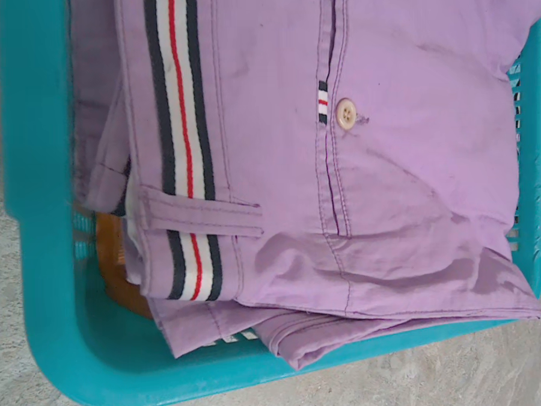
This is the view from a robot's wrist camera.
Question: Estimate how far the surface at 158,322 lies from the surface at 223,298 in the physical scene. (Unit: centimetres) Leave out the unit.
Answer: 2.6

Question: Give me the difference in range between the surface at 407,276 and the surface at 224,384, the first being farther. (Unit: centimetres) Leave out the unit.
Answer: 4.7

Question: I'm trying to tell which is farther from the camera, the surface at 168,205 or the surface at 378,313.
Answer: surface at 378,313

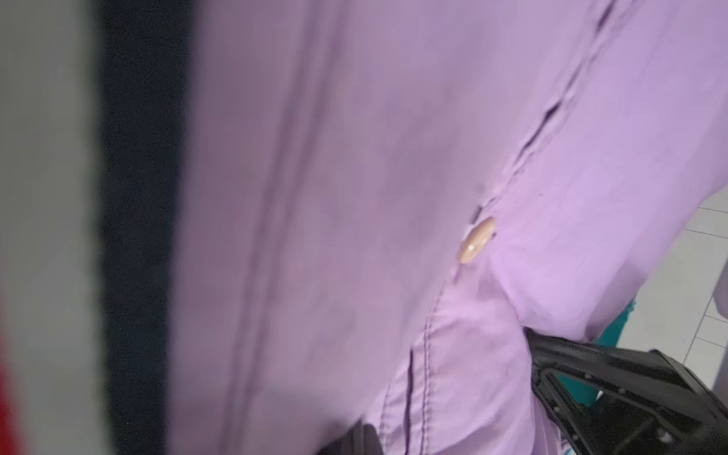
Question: Estimate how far the surface at 559,329 lies from the surface at 506,238 in the physical scene. (Unit: centimetres) Leave out the unit.
Answer: 10.1

Question: I'm trying to tell which is farther from the camera, the surface at 559,329 or the surface at 506,238.
Answer: surface at 559,329

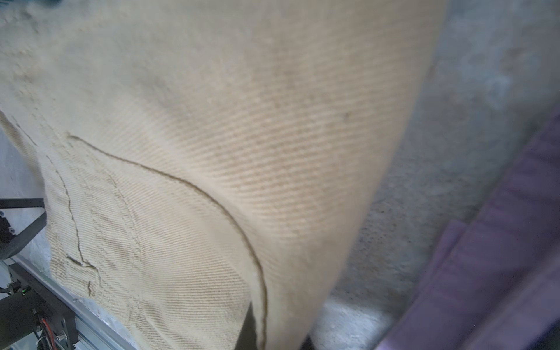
Question: Estimate how far the surface at 361,247 lies from the surface at 210,275 in the physical scene. (Unit: centimetres) Leave out the unit.
Answer: 8.4

Question: I'm trying to tell which is farther from the camera, the surface at 151,219 or the surface at 505,199.
Answer: surface at 151,219

